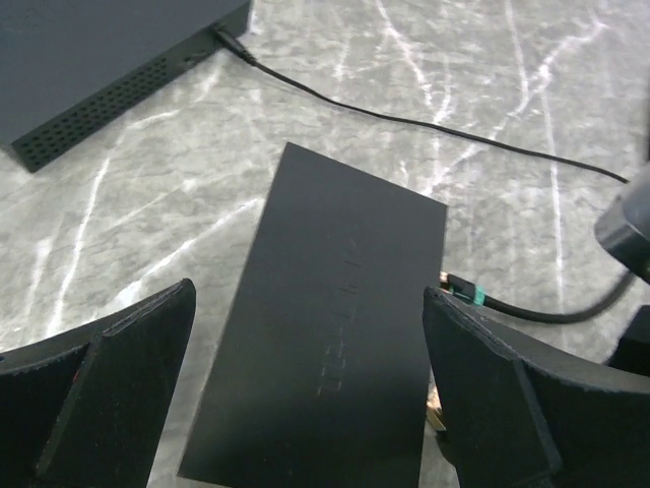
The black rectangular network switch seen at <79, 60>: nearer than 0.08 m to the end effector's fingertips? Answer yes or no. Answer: no
